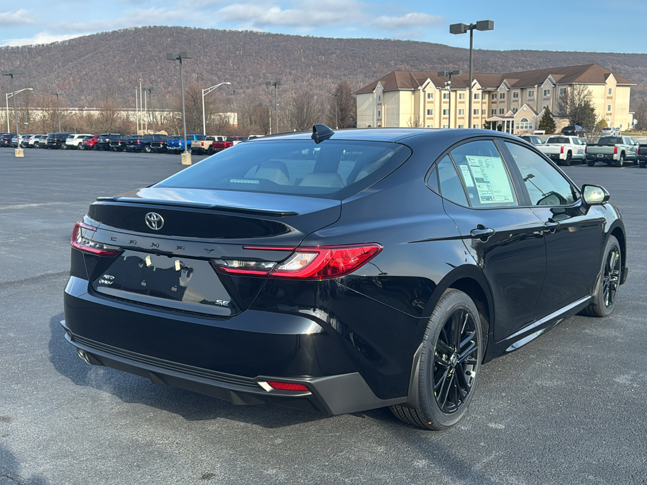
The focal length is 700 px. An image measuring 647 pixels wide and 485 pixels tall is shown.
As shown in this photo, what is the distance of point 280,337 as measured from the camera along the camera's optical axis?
3.09 metres

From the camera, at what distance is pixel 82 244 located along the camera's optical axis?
3.84 m

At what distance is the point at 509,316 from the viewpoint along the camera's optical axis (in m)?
4.34

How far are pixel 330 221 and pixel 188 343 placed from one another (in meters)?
0.88

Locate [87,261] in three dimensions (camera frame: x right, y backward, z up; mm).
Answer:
(-1273, -3794, -100)

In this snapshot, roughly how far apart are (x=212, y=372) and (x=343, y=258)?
0.82m

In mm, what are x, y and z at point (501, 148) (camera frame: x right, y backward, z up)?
(1208, -4723, 640)

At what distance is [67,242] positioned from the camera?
34.0 feet

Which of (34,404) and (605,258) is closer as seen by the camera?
(34,404)

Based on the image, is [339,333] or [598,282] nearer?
[339,333]

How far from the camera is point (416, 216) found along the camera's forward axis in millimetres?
3638

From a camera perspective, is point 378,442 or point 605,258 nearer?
point 378,442

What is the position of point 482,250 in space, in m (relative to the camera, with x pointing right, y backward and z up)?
(0.91, -3.97, -0.05)

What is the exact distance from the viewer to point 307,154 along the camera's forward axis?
4.24 meters

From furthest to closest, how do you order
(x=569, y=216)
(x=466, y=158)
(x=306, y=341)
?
(x=569, y=216) → (x=466, y=158) → (x=306, y=341)

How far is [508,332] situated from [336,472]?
63.5 inches

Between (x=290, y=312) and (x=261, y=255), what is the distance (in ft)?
0.93

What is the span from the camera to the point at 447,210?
3.88 meters

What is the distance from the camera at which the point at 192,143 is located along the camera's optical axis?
60.8 meters

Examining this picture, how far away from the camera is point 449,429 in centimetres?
384

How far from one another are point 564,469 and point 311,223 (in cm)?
169

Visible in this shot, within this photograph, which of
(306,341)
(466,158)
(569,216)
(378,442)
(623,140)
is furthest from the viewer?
(623,140)

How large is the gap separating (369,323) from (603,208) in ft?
11.3
